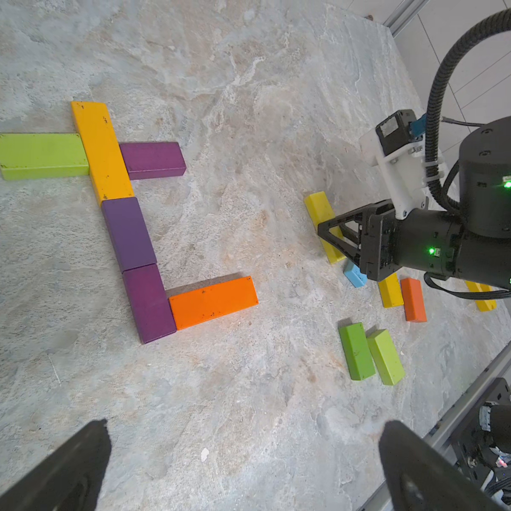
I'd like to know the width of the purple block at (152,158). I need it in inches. Around 1.3 in.
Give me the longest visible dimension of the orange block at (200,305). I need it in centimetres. Around 8.3 cm.
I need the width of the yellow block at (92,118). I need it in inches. Around 1.1 in.
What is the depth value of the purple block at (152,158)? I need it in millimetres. Around 272 mm.
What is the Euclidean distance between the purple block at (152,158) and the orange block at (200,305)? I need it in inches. Around 5.5 in.
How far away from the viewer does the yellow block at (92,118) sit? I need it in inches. Around 9.9 in.
